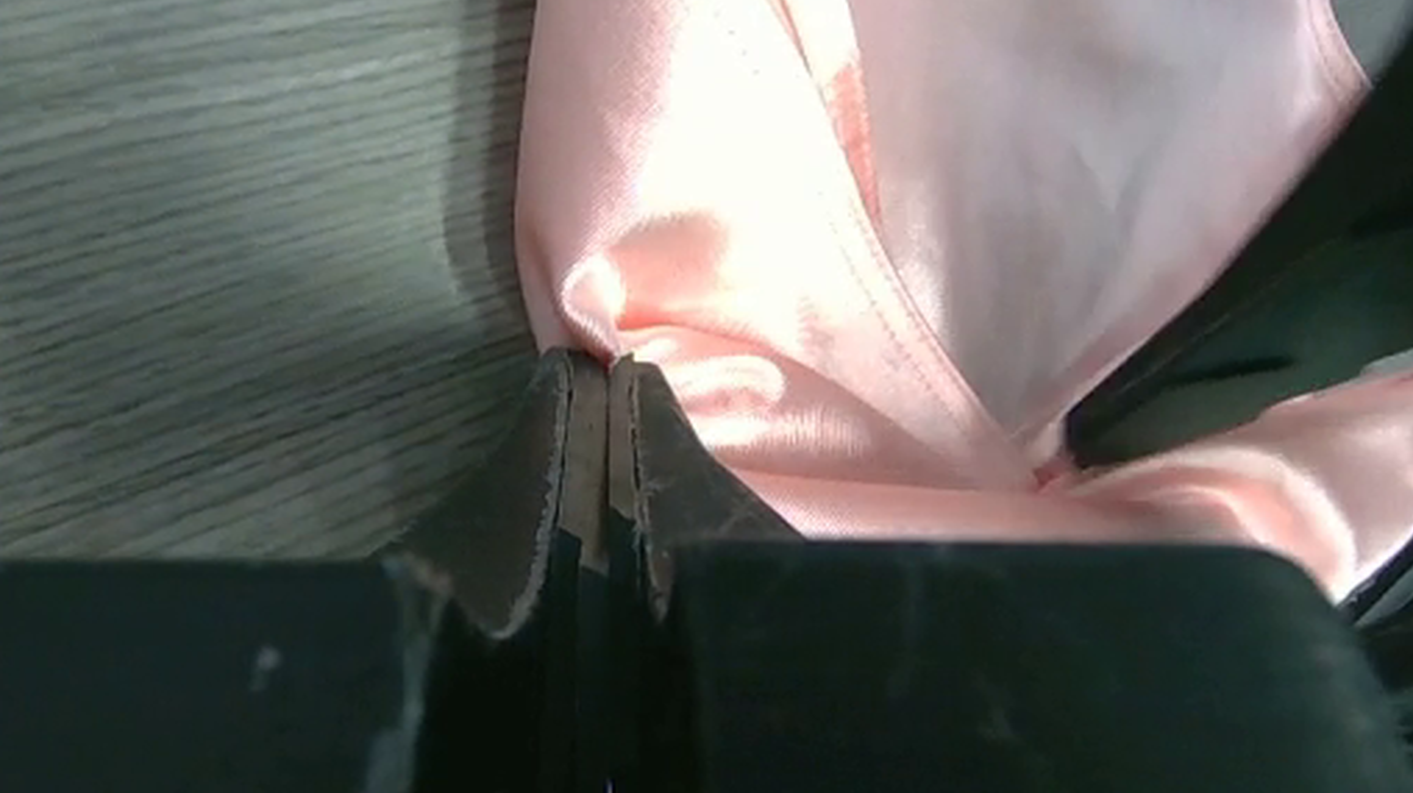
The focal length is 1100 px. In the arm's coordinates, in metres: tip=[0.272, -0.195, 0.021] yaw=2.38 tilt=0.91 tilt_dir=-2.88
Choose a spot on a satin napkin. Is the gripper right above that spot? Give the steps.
Satin napkin: pixel (938, 43)
Where the gripper would land: (564, 369)
Error right in the image ≈ 0.075 m
Error up in the image ≈ 0.048 m
Image right, in the arm's axes = (cos(yaw), sin(yaw)) = (cos(2.38), sin(2.38)) = (-0.724, 0.690)
Image up, in the arm's axes = (-sin(yaw), cos(yaw)) = (-0.690, -0.724)
Move = error right * image right + error up * image up = 0.075 * (-0.724, 0.690) + 0.048 * (-0.690, -0.724) = (-0.087, 0.017) m
Target = tip + move = (0.272, -0.195) + (-0.087, 0.017) = (0.185, -0.178) m
Distance to move = sqrt((-0.087)^2 + 0.017^2) = 0.089 m
Lined up (within 0.02 m)? 0.089 >= 0.02, so no
